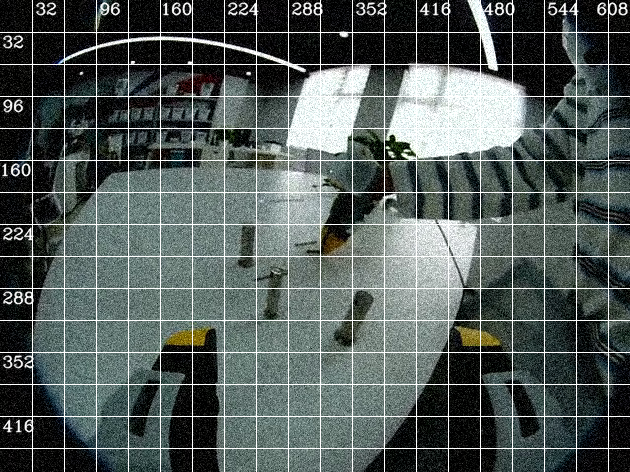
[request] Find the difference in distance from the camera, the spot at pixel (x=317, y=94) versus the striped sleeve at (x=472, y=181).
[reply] Roughly 3.270 m.
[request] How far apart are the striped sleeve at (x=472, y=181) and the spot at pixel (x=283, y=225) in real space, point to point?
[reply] Roughly 0.398 m.
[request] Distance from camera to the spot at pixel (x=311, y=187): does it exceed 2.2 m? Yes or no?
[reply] No.
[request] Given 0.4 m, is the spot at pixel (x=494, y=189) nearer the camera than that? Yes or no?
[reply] Yes.
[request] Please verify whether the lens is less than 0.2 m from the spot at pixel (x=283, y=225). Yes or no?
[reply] No.
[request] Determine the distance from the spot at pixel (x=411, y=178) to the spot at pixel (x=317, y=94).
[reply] Roughly 4.363 m.
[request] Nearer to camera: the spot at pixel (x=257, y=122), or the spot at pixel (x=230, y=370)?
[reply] The spot at pixel (x=230, y=370).
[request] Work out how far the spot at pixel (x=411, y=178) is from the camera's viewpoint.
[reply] Roughly 0.304 m.
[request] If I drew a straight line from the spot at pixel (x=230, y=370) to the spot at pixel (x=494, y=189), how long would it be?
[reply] Roughly 0.415 m.
